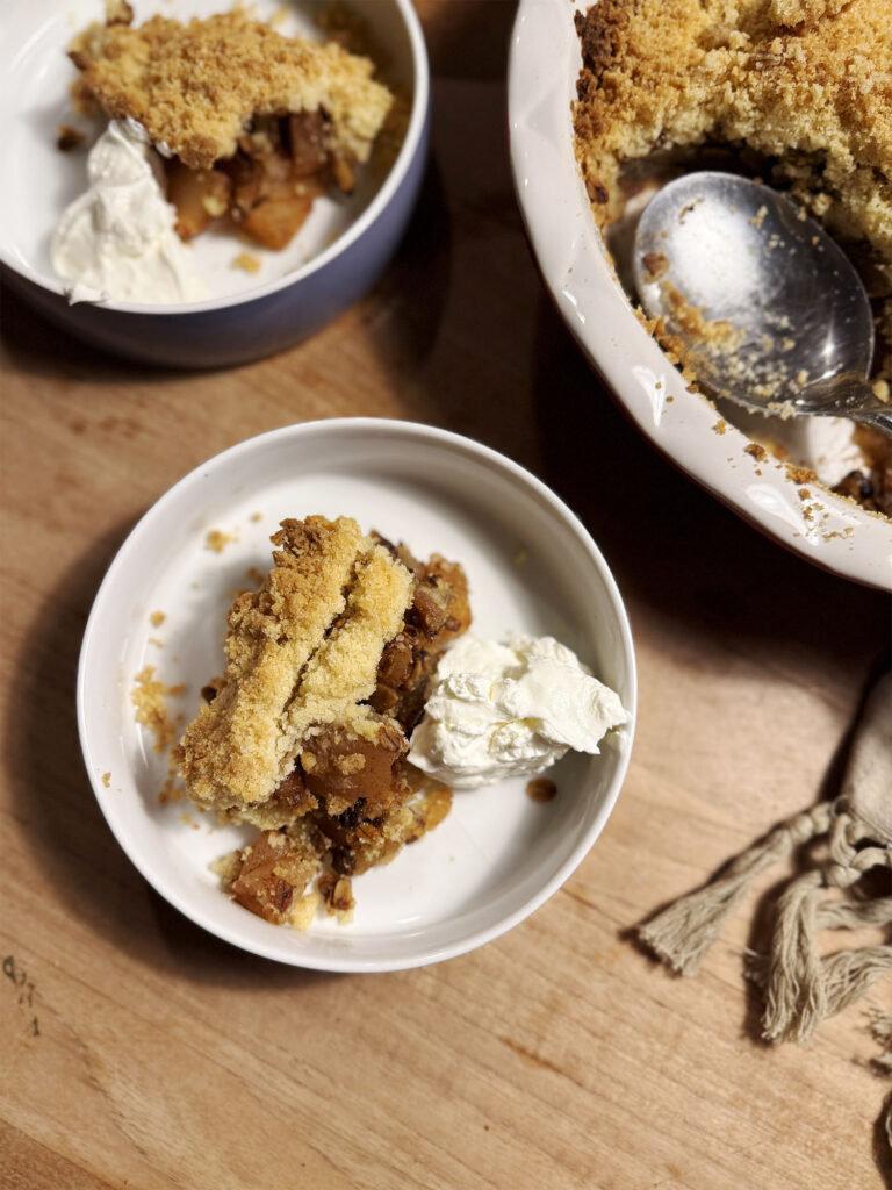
Please report the distance between the lens and the white ceramic bowl seen at [505, 595]. Roughly is fine.
397 mm
Would you say the spot at [536, 317] or the spot at [735, 20] is farther from the camera?
the spot at [536, 317]
How far does the dollop of whipped cream seen at [510, 710] lie from the point of view of this shot? Roughly is fine.
357 mm
Straight-line distance, the white ceramic bowl seen at [505, 595] to the bowl rim seen at [618, 751]? Roughly is fine.
61 mm
Please estimate how far the spot at [735, 20] lies from the dollop of whipped cream seen at [510, 710]. Roughly is fine.
187 mm
Please give distance of the spot at [671, 213] from the spot at [536, 317]. Roughly is fine.
54 mm
Would you say the bowl rim seen at [618, 751] sits under 800 mm away from the camera?
yes
